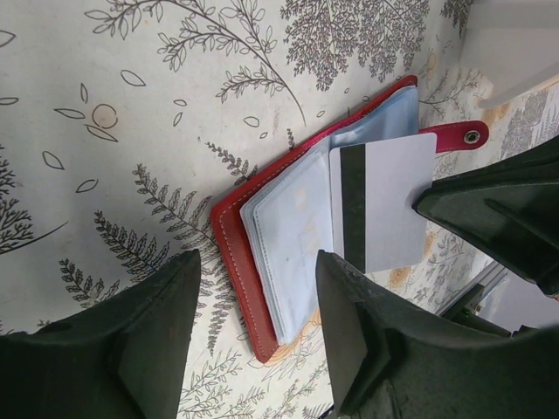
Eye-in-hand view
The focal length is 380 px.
With 1 inch more along my pointing direction, would I still be short of the red card holder at <231, 233>?
no

